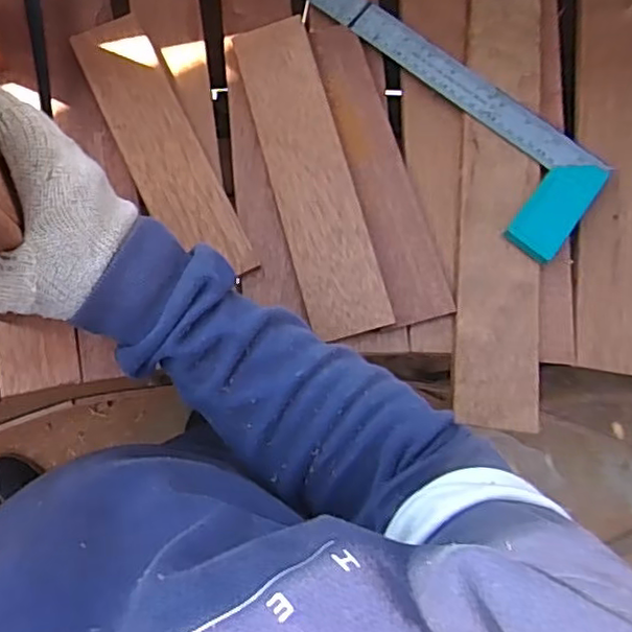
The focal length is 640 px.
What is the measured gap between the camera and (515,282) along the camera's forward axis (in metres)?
0.553

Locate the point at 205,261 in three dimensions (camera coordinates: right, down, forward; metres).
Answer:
(-0.068, -0.034, 0.384)

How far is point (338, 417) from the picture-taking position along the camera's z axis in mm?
392

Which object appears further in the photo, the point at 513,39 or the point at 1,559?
the point at 513,39

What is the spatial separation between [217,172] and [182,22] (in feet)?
0.500

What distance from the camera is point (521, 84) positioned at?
0.592 meters

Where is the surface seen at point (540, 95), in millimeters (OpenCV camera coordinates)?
(198, -201, 597)

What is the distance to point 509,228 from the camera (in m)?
0.558

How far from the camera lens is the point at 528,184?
0.572 m

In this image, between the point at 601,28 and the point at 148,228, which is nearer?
the point at 148,228

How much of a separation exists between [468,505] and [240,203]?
30.2cm

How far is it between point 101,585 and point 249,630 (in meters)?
0.095

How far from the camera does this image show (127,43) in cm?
52.6

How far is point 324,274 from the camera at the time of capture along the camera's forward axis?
0.524 m

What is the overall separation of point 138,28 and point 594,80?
0.415 metres

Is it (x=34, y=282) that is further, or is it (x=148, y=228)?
(x=148, y=228)

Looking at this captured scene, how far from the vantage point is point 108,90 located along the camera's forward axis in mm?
518

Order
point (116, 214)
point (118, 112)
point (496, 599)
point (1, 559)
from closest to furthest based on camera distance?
point (496, 599) → point (1, 559) → point (116, 214) → point (118, 112)

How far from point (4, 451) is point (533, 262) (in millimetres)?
1124

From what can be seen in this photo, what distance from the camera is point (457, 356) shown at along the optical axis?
541 millimetres

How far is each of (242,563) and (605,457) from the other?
1367mm

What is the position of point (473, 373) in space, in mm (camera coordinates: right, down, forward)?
(118, 41, 535)

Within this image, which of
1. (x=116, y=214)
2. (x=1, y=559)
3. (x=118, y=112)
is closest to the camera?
(x=1, y=559)
